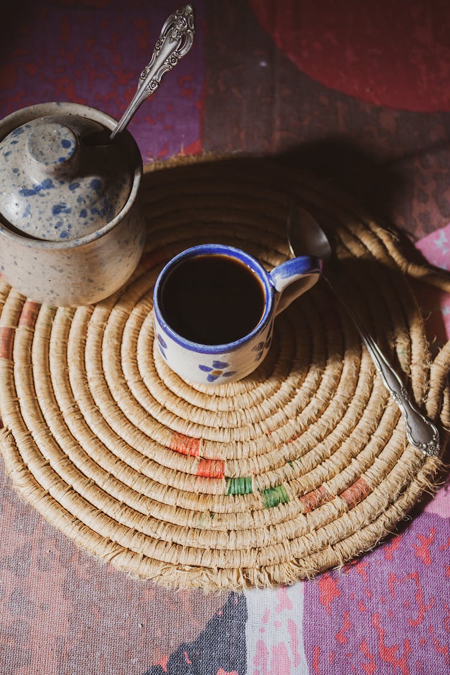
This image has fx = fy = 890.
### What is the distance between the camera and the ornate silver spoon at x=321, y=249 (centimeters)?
52 cm.

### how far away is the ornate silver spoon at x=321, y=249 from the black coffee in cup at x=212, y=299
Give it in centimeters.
10 cm.

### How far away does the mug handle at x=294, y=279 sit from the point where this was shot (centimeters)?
43 cm.

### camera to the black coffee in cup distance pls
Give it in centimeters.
46 cm.

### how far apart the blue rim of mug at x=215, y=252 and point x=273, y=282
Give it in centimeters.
4 cm.

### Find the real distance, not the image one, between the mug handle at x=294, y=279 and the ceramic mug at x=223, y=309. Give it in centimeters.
5 cm.

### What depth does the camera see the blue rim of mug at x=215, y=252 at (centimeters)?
45 cm.

